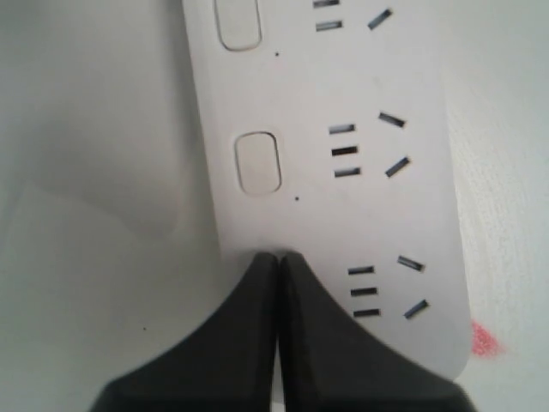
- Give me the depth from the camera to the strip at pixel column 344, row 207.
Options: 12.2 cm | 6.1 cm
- 12.2 cm
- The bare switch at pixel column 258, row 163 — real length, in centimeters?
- 1.8 cm
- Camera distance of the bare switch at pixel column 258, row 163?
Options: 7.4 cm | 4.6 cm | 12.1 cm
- 12.1 cm
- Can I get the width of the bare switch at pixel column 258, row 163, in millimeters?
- 12 mm
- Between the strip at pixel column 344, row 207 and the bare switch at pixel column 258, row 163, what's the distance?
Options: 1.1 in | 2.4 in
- 1.1 in
